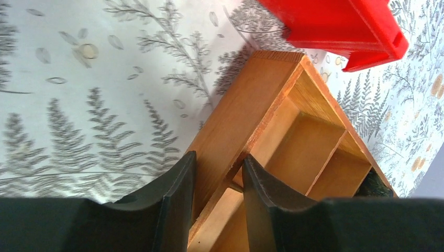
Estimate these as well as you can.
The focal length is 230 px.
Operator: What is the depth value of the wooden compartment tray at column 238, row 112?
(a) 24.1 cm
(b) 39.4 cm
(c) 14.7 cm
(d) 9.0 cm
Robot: (c) 14.7 cm
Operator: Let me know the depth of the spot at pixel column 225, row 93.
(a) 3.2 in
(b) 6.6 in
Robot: (b) 6.6 in
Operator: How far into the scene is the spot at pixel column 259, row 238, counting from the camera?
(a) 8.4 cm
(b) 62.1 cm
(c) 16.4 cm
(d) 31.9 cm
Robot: (a) 8.4 cm
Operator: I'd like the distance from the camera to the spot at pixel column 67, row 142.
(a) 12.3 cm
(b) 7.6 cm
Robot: (a) 12.3 cm
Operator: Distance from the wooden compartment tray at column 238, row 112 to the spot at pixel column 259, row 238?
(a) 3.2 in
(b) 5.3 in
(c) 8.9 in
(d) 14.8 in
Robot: (a) 3.2 in
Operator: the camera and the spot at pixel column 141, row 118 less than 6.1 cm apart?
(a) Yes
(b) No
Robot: (b) No
